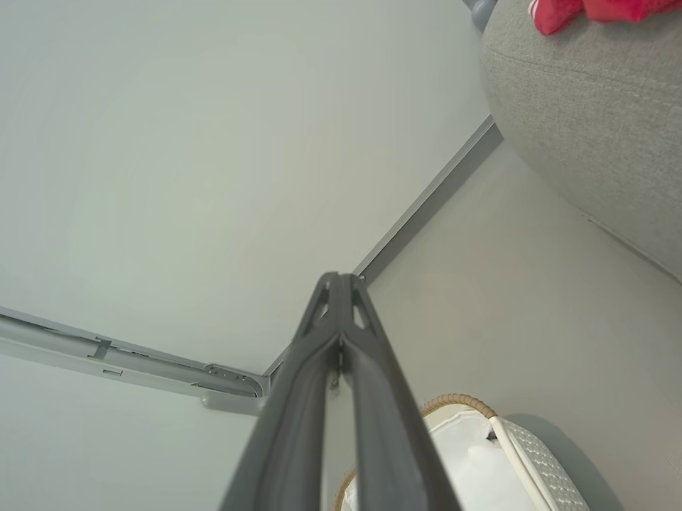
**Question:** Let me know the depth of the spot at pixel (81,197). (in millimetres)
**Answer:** Around 593 mm.

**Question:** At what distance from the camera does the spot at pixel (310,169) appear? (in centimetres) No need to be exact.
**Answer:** Around 65 cm.

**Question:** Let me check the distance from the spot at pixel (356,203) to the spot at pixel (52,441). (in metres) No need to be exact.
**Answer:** Around 0.69 m.

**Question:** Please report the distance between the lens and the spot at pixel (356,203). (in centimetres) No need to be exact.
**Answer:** Around 71 cm.

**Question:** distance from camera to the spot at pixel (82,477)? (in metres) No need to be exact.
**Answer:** Around 0.55 m.

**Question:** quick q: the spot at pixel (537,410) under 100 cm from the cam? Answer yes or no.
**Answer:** Yes.

